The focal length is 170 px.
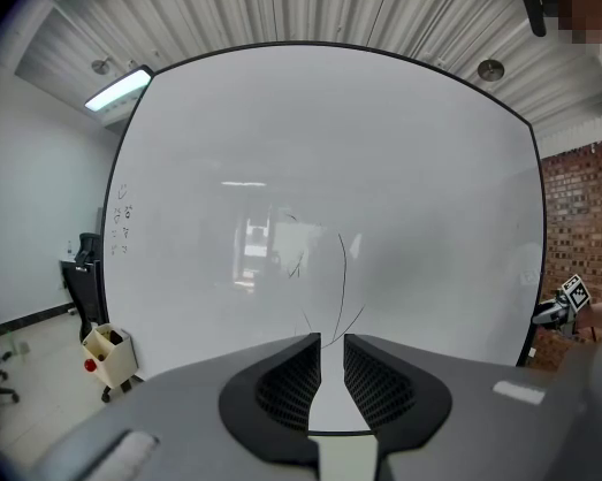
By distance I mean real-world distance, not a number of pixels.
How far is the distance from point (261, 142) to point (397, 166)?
1.093ft

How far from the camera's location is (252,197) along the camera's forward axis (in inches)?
15.83

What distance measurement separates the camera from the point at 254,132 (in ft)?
1.34

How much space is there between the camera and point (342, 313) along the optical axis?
1.197ft

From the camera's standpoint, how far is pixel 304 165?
38.8cm

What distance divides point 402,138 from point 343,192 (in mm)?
216

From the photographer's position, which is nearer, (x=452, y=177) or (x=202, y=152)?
(x=452, y=177)

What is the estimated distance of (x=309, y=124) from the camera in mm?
392

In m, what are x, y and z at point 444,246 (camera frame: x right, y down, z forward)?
(0.344, 0.011, 0.334)

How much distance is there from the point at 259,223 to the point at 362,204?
0.23m

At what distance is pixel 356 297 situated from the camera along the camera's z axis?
362 millimetres

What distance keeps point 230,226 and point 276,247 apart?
124mm

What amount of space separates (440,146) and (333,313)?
0.51 metres

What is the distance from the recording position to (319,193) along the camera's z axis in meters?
0.38

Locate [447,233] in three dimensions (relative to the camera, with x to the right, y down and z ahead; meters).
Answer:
(0.351, -0.024, 0.334)

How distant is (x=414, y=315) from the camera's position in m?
0.34

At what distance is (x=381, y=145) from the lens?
365 mm

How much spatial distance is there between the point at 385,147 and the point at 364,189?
12.4 centimetres

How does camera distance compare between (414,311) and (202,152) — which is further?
(202,152)

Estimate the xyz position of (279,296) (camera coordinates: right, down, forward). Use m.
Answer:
(-0.052, 0.126, 0.386)
